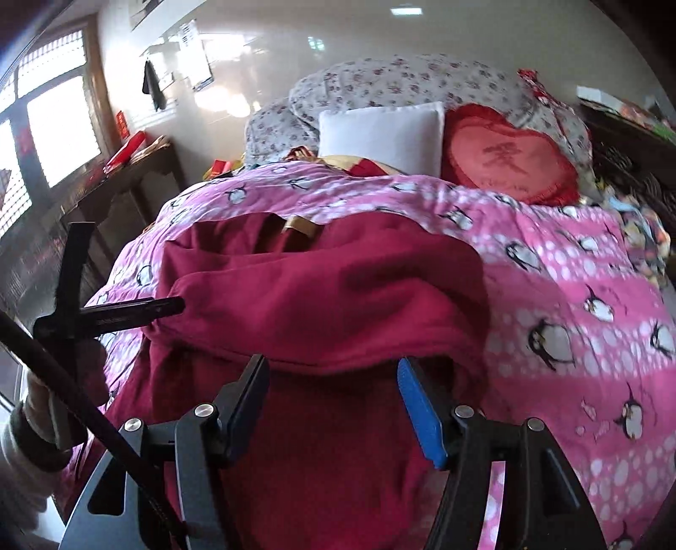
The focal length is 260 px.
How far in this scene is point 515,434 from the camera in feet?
0.200

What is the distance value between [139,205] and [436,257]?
278.9 centimetres

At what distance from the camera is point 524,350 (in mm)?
172

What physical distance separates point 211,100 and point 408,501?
181.0 cm

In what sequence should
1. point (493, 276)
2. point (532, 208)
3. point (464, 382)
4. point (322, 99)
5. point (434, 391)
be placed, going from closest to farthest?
point (434, 391) < point (464, 382) < point (493, 276) < point (532, 208) < point (322, 99)

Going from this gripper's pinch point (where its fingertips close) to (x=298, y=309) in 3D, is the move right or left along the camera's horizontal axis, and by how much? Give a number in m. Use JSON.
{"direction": "left", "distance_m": 0.026}

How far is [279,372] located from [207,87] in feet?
5.613

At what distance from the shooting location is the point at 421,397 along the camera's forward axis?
0.084 m

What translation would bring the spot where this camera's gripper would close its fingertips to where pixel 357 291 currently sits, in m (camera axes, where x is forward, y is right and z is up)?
(0.048, 0.015, 0.036)

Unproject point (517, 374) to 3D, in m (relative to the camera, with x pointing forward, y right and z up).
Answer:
(0.163, 0.149, -0.068)

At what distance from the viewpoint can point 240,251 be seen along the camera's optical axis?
305mm

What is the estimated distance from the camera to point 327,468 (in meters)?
0.143

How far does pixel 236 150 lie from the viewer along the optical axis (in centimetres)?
135.7

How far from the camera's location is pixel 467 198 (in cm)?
35.2

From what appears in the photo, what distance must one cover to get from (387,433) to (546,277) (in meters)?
0.255

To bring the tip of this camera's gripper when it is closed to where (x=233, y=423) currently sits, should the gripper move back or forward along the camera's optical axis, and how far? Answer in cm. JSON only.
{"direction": "back", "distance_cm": 6.0}

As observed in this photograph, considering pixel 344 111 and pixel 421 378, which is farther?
pixel 344 111

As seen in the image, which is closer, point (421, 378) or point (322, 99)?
point (421, 378)

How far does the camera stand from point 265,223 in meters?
0.311

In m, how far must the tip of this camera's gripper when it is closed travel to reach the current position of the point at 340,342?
0.046

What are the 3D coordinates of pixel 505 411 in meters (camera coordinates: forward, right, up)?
(0.148, 0.130, -0.091)

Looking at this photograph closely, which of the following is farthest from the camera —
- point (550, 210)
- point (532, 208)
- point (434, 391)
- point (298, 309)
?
point (550, 210)

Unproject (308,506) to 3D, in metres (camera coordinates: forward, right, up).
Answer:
(0.128, -0.016, -0.143)

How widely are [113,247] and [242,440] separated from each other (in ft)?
8.962

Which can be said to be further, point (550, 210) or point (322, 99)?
point (322, 99)

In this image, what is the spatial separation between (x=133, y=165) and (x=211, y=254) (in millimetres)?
1786

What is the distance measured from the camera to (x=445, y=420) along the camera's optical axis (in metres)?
0.069
